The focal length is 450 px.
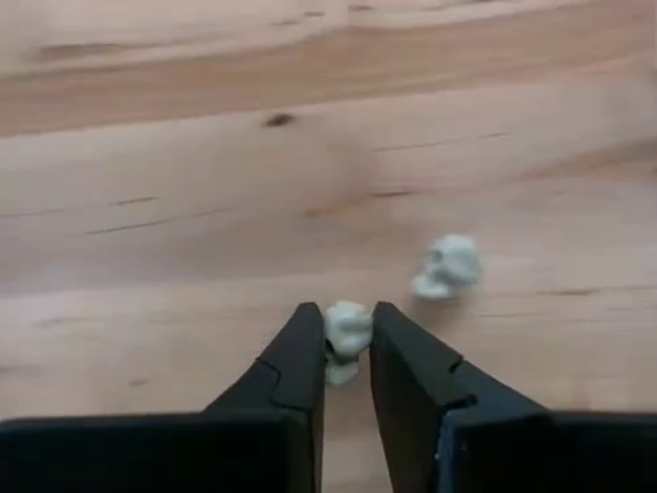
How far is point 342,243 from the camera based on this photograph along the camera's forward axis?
0.380 ft

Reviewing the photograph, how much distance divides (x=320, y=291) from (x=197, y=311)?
3.4cm

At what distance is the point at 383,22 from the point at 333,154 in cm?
3.5

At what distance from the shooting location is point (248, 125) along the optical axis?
0.115 m

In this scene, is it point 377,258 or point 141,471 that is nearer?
point 141,471

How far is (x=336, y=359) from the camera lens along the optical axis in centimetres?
10.5

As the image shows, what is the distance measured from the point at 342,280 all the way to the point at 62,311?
78mm

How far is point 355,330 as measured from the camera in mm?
106

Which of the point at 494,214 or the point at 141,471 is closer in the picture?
the point at 141,471

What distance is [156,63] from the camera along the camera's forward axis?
0.374 ft

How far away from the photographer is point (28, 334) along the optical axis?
0.395ft

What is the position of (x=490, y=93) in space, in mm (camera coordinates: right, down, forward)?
(41, -38, 112)

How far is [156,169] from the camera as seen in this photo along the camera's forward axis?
116 mm

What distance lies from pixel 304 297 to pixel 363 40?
68 mm

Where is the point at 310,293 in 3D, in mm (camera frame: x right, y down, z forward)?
(-5, 12, 117)

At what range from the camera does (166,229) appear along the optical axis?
11.7 cm

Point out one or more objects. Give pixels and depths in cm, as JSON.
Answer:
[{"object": "pale trinket", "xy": [342, 318], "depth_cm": 10.6}]
